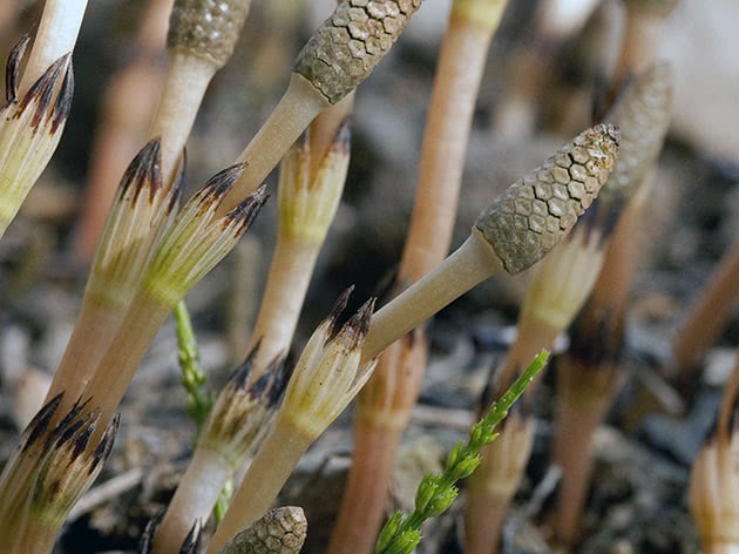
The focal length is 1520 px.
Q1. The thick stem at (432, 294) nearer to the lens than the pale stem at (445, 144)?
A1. yes

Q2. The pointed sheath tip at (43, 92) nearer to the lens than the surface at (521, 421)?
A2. yes

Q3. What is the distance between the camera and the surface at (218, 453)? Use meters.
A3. approx. 0.242 m

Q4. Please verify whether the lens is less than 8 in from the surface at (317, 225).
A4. no

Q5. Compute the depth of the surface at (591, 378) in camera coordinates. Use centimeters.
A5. approx. 30.5 cm

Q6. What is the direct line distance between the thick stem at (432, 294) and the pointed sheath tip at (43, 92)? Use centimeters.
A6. approx. 6.5 cm

